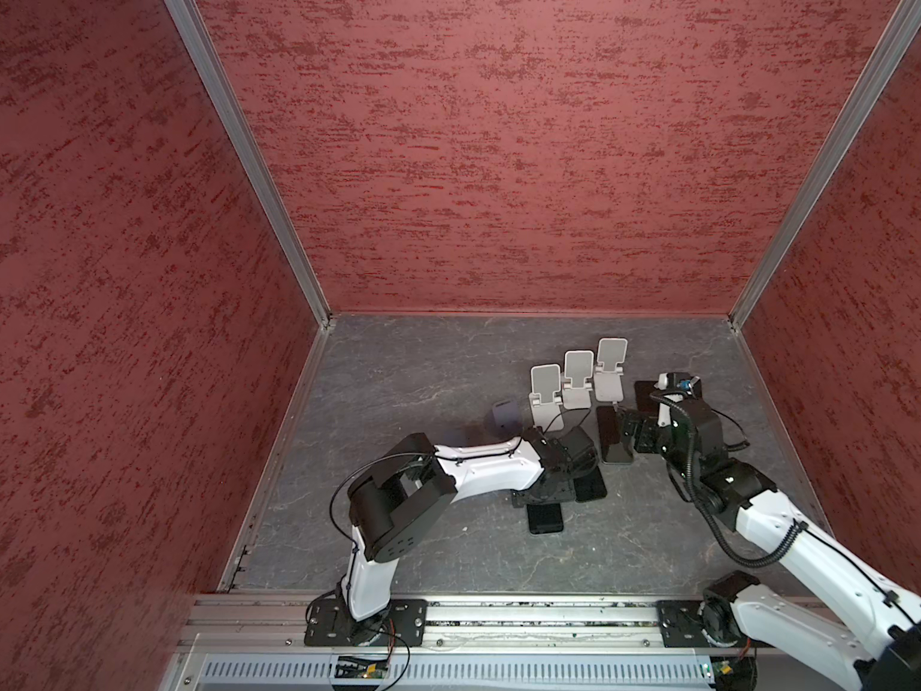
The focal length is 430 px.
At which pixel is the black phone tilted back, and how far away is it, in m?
(597, 488), 0.904 m
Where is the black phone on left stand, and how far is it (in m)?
(605, 437), 0.980 m
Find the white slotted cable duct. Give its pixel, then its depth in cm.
(642, 669), 71.8 cm
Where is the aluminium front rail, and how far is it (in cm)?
(252, 621), 76.7 cm
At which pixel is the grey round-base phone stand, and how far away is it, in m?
(505, 415), 0.955 m
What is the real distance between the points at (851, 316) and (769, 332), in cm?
27.1
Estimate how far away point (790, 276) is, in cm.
105.1
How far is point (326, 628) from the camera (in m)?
0.741
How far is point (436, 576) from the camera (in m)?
0.808
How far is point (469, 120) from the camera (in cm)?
84.6
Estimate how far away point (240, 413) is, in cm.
89.6
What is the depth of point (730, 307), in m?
1.251
